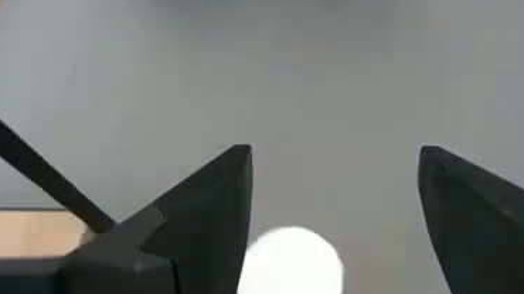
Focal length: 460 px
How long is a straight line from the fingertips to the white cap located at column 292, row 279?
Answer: Approx. 10.5 centimetres
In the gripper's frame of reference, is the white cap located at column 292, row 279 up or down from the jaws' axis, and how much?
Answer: Down by 8.7 centimetres
